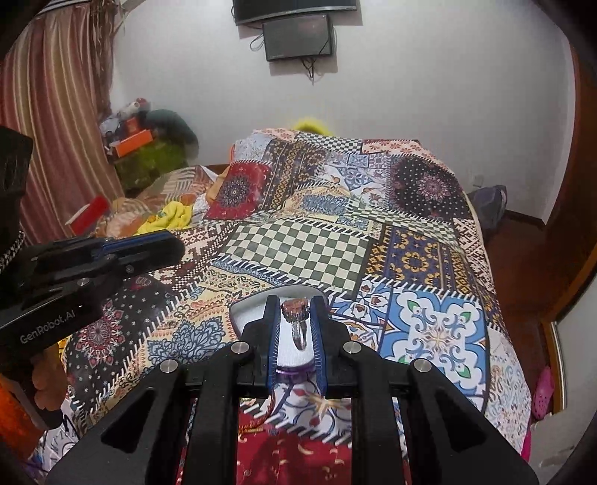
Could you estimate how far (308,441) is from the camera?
0.13 meters

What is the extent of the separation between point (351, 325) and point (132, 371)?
0.863 ft

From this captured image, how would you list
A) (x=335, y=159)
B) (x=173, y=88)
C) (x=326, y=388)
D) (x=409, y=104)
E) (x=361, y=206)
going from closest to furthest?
1. (x=326, y=388)
2. (x=361, y=206)
3. (x=335, y=159)
4. (x=409, y=104)
5. (x=173, y=88)

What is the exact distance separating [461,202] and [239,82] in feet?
4.75

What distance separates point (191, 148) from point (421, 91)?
1.72 meters

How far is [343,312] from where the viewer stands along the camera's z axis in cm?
24.8

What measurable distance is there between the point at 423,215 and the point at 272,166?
1.452ft

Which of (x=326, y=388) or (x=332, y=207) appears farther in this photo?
(x=332, y=207)

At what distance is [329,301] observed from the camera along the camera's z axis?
0.869ft

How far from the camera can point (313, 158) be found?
2.076ft

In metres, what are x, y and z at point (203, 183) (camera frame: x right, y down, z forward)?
(-0.409, -0.299, 1.006)

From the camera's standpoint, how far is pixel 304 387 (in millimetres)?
180

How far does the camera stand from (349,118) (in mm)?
1228

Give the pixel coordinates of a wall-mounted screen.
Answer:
(296,36)

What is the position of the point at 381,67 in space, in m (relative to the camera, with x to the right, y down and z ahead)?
(0.519, -1.025, 0.946)

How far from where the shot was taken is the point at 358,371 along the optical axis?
0.07m

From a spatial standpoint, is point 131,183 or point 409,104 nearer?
point 409,104

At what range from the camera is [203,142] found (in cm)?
159.0
